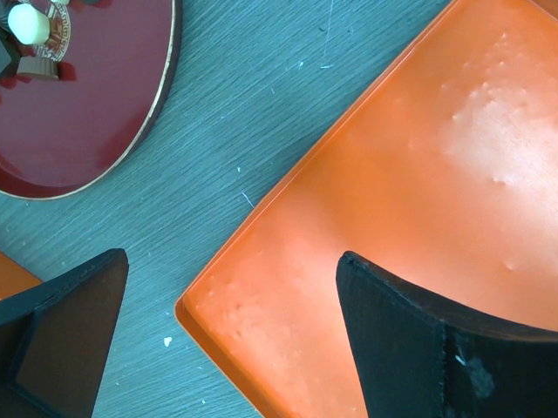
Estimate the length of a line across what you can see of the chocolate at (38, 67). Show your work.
Physical size ≈ 3.0 cm
Opposite edges: (19, 64), (57, 70)
Apparent size = √((57 - 19)² + (70 - 64)²) = 38 px
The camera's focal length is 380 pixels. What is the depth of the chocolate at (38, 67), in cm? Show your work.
Distance from the camera = focal length × physical size / apparent size = 380 × 3.0 / 38 = 30.0 cm
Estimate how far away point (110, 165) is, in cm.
29.9
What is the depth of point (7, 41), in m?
0.334
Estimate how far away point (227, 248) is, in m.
0.303
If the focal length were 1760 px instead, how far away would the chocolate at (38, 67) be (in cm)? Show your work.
Distance from the camera = focal length × physical size / apparent size = 1760 × 3.0 / 38 = 138.9 cm
